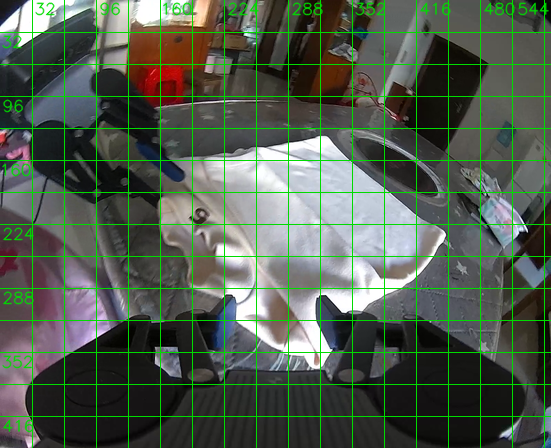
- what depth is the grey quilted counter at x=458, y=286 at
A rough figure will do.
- 11 inches.
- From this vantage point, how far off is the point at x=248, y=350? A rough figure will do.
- 7 inches.
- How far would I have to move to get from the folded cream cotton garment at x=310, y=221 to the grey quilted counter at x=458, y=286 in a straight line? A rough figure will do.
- 9 inches.
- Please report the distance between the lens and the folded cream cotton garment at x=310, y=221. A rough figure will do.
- 10 inches.
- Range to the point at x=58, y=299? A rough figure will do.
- 7 inches.
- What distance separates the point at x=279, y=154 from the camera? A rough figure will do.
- 14 inches.
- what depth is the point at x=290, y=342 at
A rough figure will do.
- 7 inches.
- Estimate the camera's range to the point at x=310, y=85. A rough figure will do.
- 120 inches.
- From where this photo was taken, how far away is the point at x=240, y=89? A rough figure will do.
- 118 inches.
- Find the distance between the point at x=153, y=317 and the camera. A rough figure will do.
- 7 inches.
